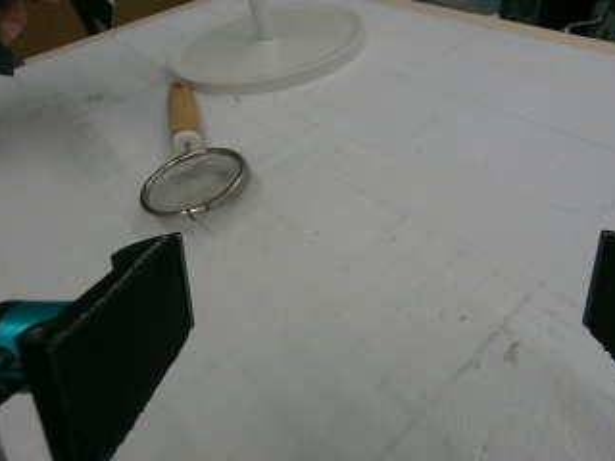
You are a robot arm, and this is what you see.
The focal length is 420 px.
What's the z-distance of the strainer located at (195, 181) from the camera? No need to be exact. Answer in a sentence.
Answer: From the lens, the strainer located at (195, 181) is about 12 inches away.
What's the depth of the spot at pixel (277, 87) in this frame? No need to be exact. Answer in a sentence.
Answer: The camera sees the spot at pixel (277, 87) at a depth of 15 inches.
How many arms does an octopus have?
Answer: An octopus has eight arms.
Please tell me the depth of the spot at pixel (558, 166) as seen from the camera. No need to be exact. Answer in a sentence.
Answer: The distance between the lens and the spot at pixel (558, 166) is 9 inches.
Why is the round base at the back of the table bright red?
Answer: The round base isn't red; it is white.
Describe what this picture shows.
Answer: A mesh strainer with a wooden handle lies on a scuffed white table near a round white base, with the black jaws of a gripper in the foreground.
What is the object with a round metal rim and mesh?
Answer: A strainer
